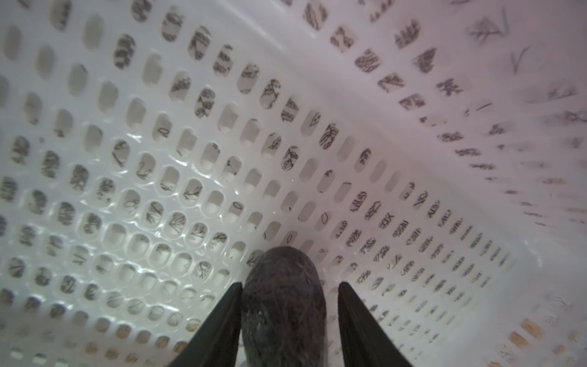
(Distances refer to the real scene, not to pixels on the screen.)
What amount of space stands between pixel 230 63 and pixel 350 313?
9.6cm

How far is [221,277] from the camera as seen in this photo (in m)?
0.104

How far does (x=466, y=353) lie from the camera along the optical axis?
0.145 m

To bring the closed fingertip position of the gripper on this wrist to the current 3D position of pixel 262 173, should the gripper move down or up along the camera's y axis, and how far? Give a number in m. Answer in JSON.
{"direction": "up", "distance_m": 0.053}

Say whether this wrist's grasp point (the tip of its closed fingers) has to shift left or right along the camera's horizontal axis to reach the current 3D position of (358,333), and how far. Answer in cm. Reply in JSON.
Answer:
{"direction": "right", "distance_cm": 2.3}

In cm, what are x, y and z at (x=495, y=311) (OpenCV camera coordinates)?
(13.4, 8.1, 13.4)

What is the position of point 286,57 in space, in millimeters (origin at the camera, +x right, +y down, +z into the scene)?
(-1, -43, 77)

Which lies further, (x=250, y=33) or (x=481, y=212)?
(x=481, y=212)

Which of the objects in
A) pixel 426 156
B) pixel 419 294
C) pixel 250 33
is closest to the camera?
pixel 250 33

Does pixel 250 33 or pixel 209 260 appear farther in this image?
pixel 209 260

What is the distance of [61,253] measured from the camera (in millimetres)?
90

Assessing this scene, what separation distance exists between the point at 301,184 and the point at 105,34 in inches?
3.34

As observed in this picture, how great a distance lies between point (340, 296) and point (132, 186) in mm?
97

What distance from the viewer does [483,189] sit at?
106mm

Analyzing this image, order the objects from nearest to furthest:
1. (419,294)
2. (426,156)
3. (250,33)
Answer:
(250,33) → (426,156) → (419,294)

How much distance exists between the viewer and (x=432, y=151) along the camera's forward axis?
96mm

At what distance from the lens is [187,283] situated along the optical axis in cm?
10.3

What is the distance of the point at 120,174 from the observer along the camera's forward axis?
0.082 meters

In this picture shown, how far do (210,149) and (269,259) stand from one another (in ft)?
0.167

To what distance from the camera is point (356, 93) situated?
0.084 metres

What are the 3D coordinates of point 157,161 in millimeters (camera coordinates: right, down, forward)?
(-53, -7, 82)

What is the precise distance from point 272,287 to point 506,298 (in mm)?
157

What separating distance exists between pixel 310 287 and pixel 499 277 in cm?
13.1

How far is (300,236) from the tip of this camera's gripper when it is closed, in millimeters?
25

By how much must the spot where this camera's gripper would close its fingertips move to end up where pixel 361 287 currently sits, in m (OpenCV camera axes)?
(0.041, 0.007, 0.022)

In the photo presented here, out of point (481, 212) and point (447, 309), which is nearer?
point (481, 212)

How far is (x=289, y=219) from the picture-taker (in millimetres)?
97
